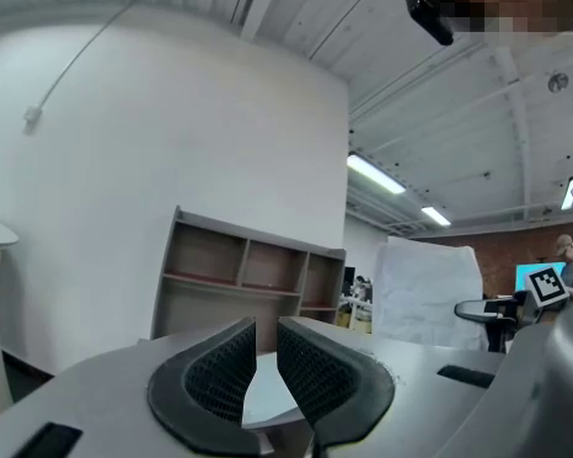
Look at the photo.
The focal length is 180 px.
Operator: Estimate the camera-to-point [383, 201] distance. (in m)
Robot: About 3.649 m from the camera.
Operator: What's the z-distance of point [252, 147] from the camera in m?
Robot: 0.947 m, roughly.
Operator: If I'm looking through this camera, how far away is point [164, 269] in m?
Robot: The depth is 0.598 m.
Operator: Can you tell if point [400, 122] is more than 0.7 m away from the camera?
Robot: Yes.
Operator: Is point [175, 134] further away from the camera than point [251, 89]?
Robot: No.
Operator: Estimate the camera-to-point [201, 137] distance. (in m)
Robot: The camera is 0.814 m from point [201, 137].
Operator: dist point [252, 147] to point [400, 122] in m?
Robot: Roughly 1.844 m in a straight line.
